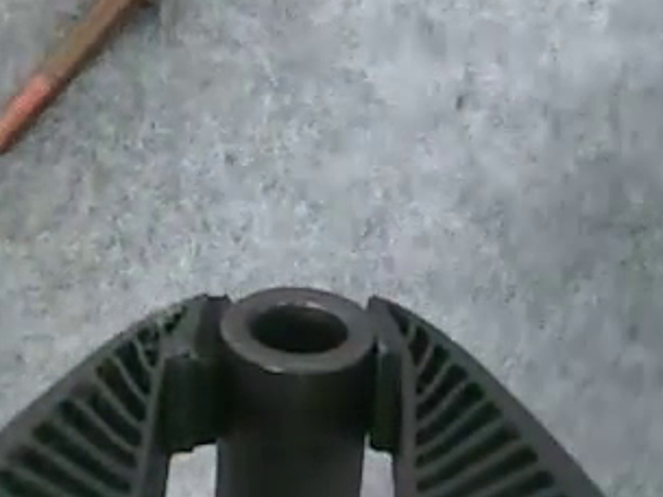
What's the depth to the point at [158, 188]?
It's 11.6 inches away.
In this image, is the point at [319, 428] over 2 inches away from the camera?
yep
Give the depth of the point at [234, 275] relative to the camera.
I'd estimate 11.2 inches.
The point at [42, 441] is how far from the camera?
About 4.0 inches.
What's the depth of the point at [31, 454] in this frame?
Estimated at 3.9 inches.
